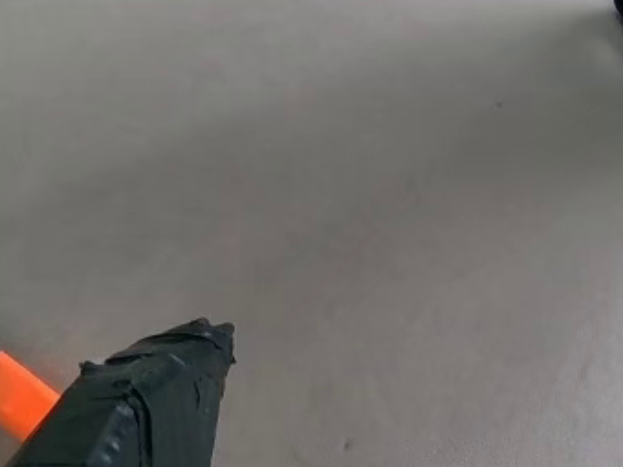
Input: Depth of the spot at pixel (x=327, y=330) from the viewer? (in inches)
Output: Approximately 6.3 in.
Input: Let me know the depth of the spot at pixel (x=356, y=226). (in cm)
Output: Approximately 18.1 cm.
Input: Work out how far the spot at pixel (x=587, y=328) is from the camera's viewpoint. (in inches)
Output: Approximately 6.4 in.
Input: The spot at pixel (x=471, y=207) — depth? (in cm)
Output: Approximately 18.6 cm.
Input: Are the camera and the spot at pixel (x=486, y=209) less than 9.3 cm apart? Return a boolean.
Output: False
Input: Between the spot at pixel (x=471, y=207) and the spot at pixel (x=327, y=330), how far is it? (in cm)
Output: Approximately 5.4 cm.
